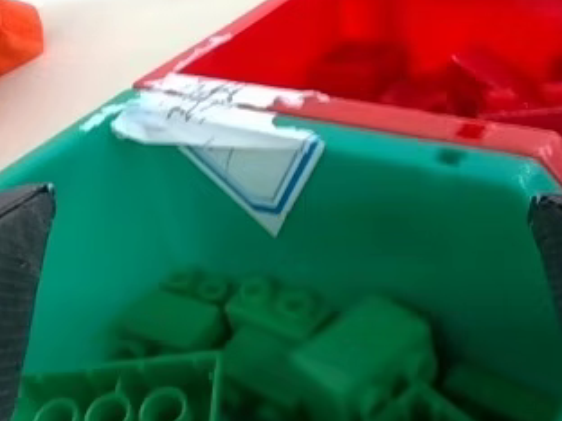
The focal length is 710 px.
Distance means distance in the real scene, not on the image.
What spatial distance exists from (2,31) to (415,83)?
0.31 metres

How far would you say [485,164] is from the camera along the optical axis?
0.17 metres

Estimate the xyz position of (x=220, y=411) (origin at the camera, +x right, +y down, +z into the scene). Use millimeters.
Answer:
(-17, 54, 193)

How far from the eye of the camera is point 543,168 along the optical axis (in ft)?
0.54

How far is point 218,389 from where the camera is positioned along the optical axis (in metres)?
0.19

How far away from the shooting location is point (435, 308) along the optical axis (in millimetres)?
198

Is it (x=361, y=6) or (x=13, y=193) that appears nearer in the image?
(x=13, y=193)

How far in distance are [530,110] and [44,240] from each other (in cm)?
18.5

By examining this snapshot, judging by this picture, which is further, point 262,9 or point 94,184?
point 262,9

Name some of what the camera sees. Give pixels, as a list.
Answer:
- green bin (391, 241)

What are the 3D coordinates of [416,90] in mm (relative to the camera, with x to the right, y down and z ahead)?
(55, -49, 291)

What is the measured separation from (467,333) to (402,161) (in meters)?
0.05

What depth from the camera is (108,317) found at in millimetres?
236

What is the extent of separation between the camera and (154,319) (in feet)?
0.76

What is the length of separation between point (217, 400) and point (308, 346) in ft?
0.09

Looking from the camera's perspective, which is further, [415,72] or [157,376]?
[415,72]

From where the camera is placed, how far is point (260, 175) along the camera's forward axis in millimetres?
214

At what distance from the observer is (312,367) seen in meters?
0.19
